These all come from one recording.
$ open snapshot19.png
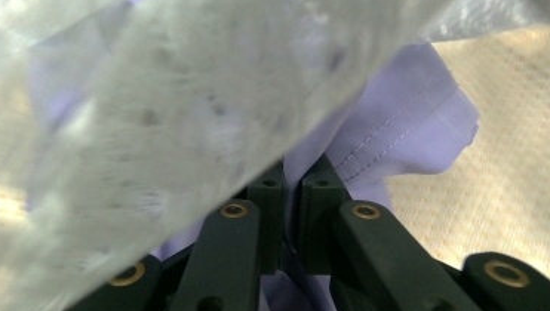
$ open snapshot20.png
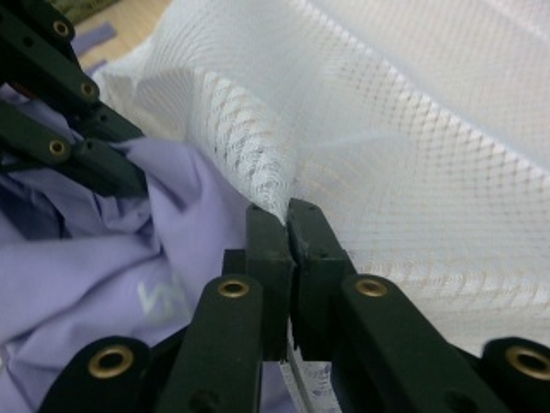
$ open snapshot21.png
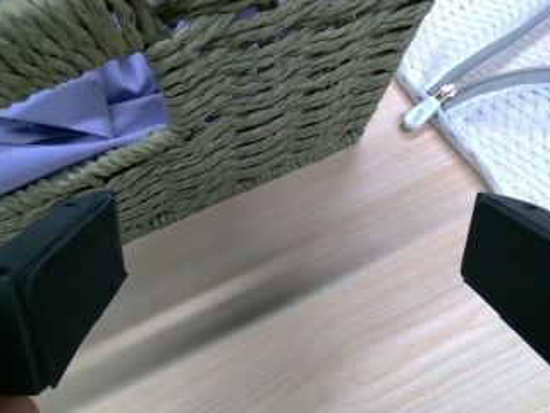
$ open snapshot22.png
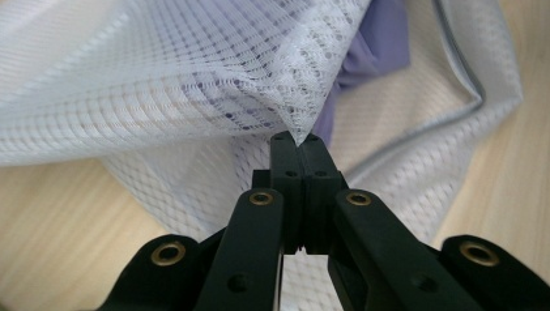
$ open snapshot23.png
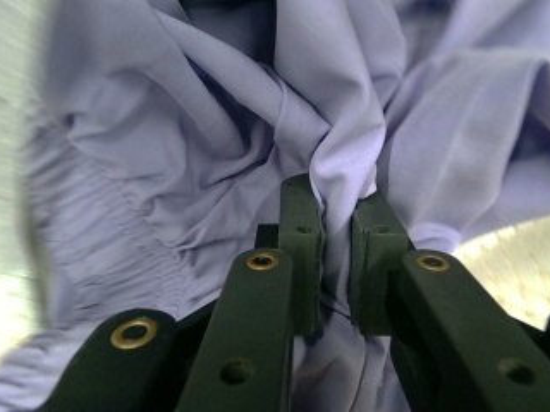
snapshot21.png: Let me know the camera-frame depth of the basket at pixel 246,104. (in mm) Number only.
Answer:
120
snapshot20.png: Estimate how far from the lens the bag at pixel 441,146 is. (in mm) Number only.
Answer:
234
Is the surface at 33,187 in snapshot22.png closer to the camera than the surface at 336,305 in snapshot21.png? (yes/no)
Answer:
No.
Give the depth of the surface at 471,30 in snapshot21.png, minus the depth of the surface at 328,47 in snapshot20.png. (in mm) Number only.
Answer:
-49
